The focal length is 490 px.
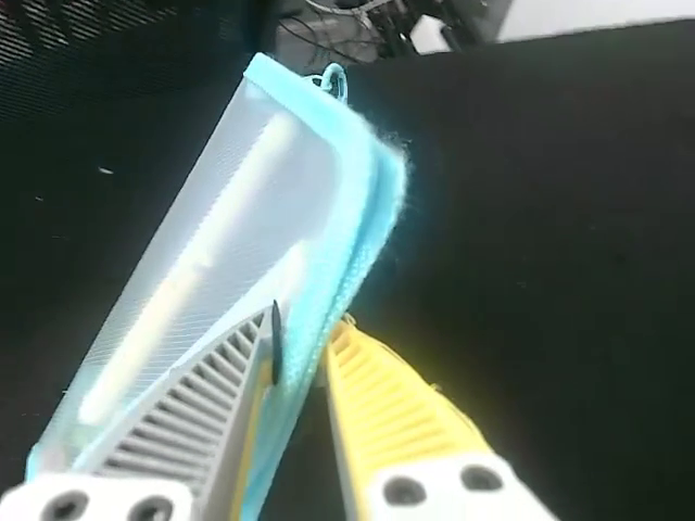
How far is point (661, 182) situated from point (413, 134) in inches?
6.95

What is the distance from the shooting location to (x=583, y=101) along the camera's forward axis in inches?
15.29

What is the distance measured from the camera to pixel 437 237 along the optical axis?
12.66 inches

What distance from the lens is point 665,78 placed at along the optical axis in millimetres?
404

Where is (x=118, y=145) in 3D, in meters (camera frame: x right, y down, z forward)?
(-0.157, -0.078, 0.359)

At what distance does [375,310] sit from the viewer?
29.4 centimetres

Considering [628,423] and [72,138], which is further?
[72,138]

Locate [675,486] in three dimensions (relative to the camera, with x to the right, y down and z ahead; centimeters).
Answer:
(17.2, 11.8, 24.8)

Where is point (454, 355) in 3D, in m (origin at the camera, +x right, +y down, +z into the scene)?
(0.067, 0.058, 0.280)

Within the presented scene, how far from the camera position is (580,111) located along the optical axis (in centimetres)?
38.3

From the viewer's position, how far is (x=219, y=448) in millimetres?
88

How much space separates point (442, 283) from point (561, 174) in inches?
5.07

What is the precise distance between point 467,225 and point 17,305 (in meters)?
0.28

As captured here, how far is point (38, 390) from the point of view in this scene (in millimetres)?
268

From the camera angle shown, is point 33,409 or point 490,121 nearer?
point 33,409

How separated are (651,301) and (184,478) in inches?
12.09

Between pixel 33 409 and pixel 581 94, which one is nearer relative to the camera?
pixel 33 409

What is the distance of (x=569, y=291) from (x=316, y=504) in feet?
0.63

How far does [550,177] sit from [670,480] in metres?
0.20

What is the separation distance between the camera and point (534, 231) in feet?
1.06

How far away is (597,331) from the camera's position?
28.9cm
